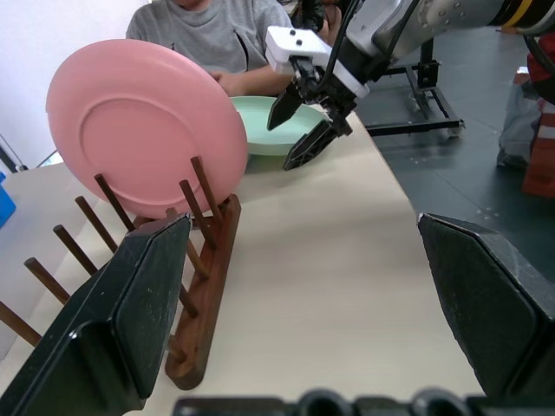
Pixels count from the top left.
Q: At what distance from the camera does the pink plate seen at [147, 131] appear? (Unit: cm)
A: 32.2 centimeters
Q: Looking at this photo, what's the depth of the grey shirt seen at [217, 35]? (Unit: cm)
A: 89.4 centimeters
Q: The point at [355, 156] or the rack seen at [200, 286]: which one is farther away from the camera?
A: The point at [355, 156]
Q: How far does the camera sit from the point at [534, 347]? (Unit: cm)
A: 6.1 centimeters
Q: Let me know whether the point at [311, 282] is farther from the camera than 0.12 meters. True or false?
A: True
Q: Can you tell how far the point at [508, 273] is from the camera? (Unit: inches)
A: 2.6 inches
